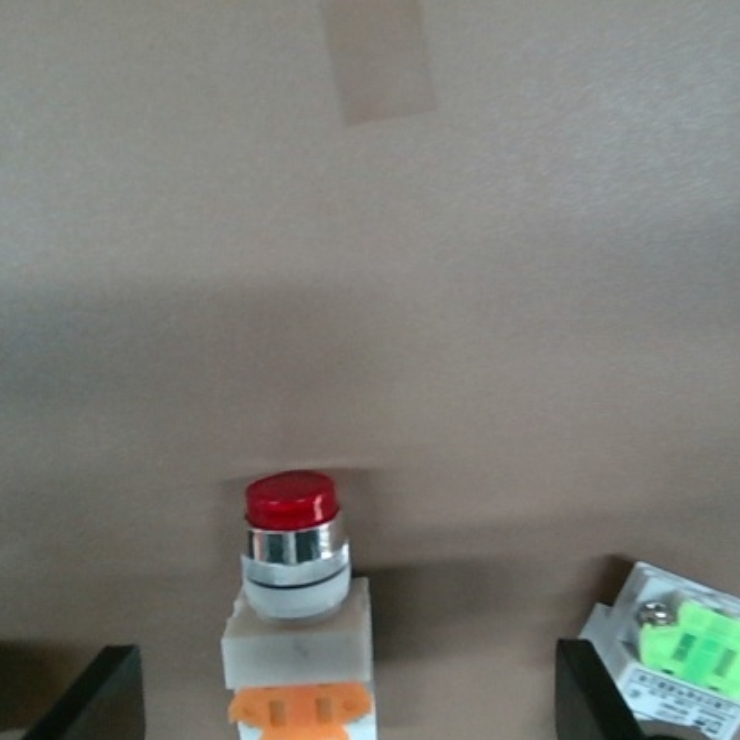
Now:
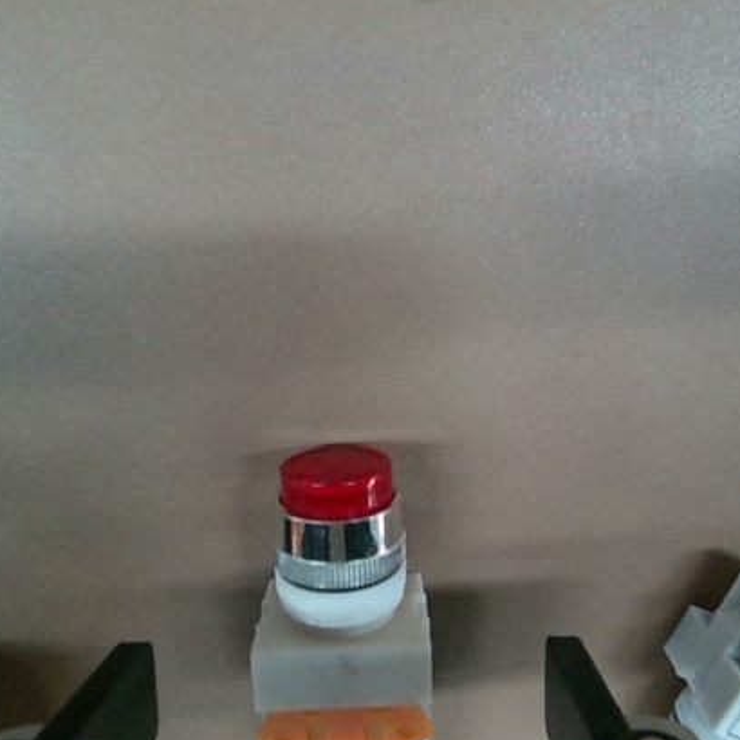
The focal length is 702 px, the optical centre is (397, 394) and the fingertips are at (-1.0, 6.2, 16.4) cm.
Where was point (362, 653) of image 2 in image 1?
[312, 639]
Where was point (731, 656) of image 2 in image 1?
[621, 640]
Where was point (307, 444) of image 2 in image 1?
[269, 471]
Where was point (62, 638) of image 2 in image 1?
[72, 635]
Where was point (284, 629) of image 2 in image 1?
[250, 620]
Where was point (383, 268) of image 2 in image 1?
[328, 328]
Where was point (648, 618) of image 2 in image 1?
[562, 613]
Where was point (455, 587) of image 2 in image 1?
[397, 587]
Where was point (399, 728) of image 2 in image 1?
[344, 701]
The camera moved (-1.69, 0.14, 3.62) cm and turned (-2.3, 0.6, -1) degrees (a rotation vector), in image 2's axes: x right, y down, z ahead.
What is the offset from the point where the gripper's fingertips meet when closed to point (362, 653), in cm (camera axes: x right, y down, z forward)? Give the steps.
In image 1: (312, 639)
Lens distortion: small
Without the rotation = (312, 639) rotated by (2.3, -0.6, 1) degrees = (302, 607)
Disparity in x = 302 - 362 = -60 px
Pixels from centre = 302 - 397 = -95 px
Depth = (focal length × move right - pixels from centre × move ahead) / disparity = (702 × (-1.69) - (-95) × 3.62) / (-60) = (-1186.38 - (-343.9)) / (-60) = -842.48 / (-60) = 14.0 cm
Right of the camera = (x - centre x) × depth / focal length = (362 - 397) × 14.0 / 702 = -0.7 cm
Down from the camera = (y - centre y) × depth / focal length = (653 - 394) × 14.0 / 702 = 5.2 cm
Offset = (right, down, depth) - fingertips = (-0.7, 5.2, 14.0) - (-1.0, 6.2, 16.4) = (0.3, -1.0, -2.4) cm
Between the fingers? maybe
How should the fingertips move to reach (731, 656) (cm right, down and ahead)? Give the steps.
In image 1: (621, 640)
Lens distortion: small
Without the rotation = (621, 640) rotated by (2.3, -0.6, 1) degrees = (606, 612)
Disparity in x = 606 - 731 = -125 px
Pixels from centre = 606 - 397 = 209 px
Depth = (focal length × move right - pixels from centre × move ahead) / disparity = (702 × (-1.69) - 209 × 3.62) / (-125) = (-1186.38 - 756.58) / (-125) = -1942.96 / (-125) = 15.5 cm
Right of the camera = (x - centre x) × depth / focal length = (731 - 397) × 15.5 / 702 = 7.4 cm
Down from the camera = (y - centre y) × depth / focal length = (656 - 394) × 15.5 / 702 = 5.8 cm
Offset = (right, down, depth) - fingertips = (7.4, 5.8, 15.5) - (-1.0, 6.2, 16.4) = (8.4, -0.4, -0.9) cm
Between the fingers? no
